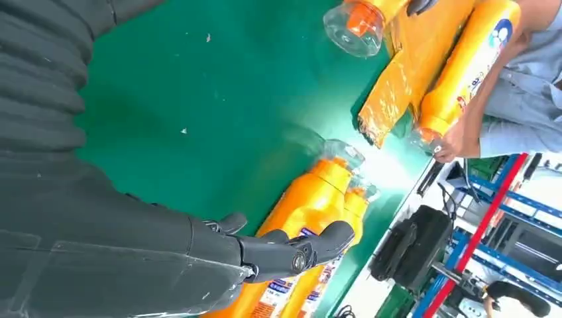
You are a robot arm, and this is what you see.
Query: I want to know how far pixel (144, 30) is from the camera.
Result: Its depth is about 20.0 cm.
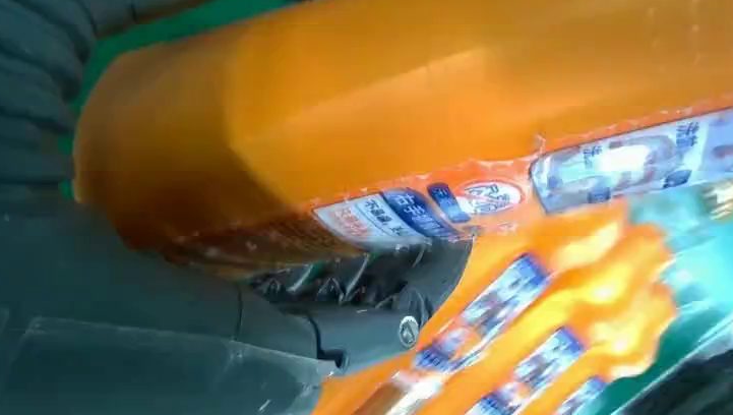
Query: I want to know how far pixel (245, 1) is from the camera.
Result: Its depth is about 17.4 cm.
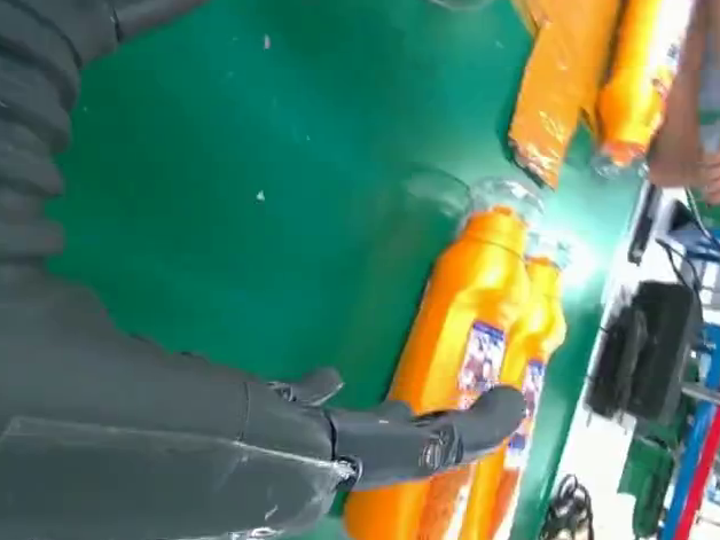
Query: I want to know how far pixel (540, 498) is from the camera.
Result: Its depth is about 73.5 cm.
